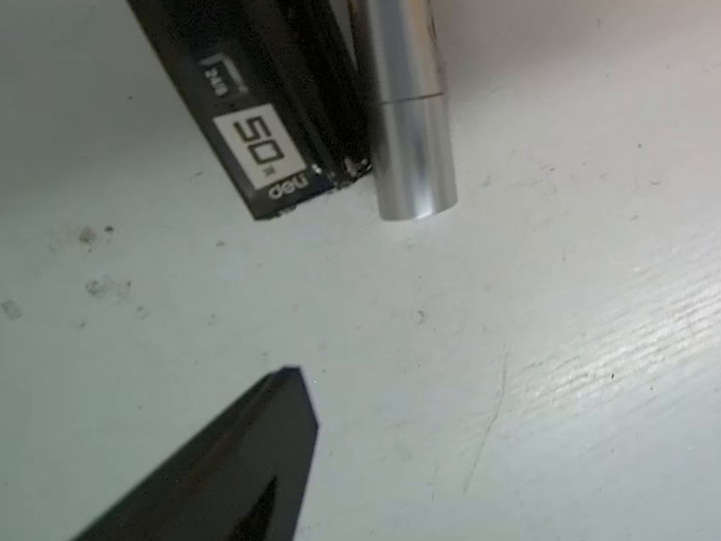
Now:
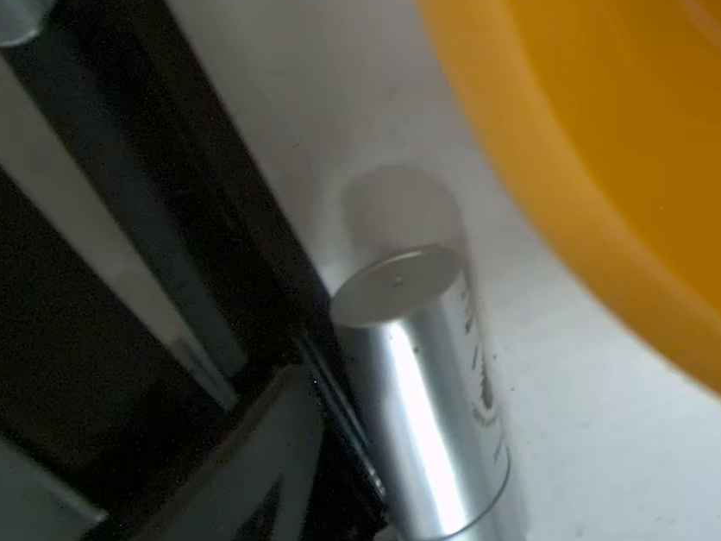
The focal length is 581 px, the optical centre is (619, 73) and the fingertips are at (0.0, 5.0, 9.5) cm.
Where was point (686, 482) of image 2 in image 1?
[560, 135]
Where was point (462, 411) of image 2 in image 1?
[419, 19]
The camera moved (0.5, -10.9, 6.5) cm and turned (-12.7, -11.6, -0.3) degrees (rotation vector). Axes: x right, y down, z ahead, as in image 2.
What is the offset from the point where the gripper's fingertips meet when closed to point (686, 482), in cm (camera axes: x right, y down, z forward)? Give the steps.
In image 1: (560, 135)
Lens distortion: small
Corrected for the turn = (560, 135) rotated by (12.7, 11.6, 0.3) degrees = (679, 5)
Disparity in y = 5 - 482 = -477 px
Pixels from centre = 5 - 73 = -68 px
Depth = (focal length * move down - pixels from centre * move ahead) / disparity = (581 * (-10.9) - (-68) * 6.5) / (-477) = (-6332.9 - (-442)) / (-477) = -5890.9 / (-477) = 12.3 cm
Right of the camera: about 1.4 cm
Down from the camera: about 8.1 cm
From the fingertips = (right, down, depth) - fingertips = (1.4, 8.1, 12.3) - (0.0, 5.0, 9.5) = (1.4, 3.1, 2.8) cm
Between the fingers? no
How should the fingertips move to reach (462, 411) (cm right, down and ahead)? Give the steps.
In image 1: (419, 19)
Lens distortion: small
Corrected for the turn = (419, 19) rotated by (12.7, 11.6, 0.3) degrees = (539, -111)
Disparity in y = -111 - 411 = -522 px
Pixels from centre = -111 - 73 = -184 px
Depth = (focal length * move down - pixels from centre * move ahead) / disparity = (581 * (-10.9) - (-184) * 6.5) / (-522) = (-6332.9 - (-1196)) / (-522) = -5136.9 / (-522) = 9.8 cm
Right of the camera: about -2.7 cm
Down from the camera: about 5.4 cm
From the fingertips = (right, down, depth) - fingertips = (-2.7, 5.4, 9.8) - (0.0, 5.0, 9.5) = (-2.7, 0.4, 0.3) cm
Between the fingers? maybe
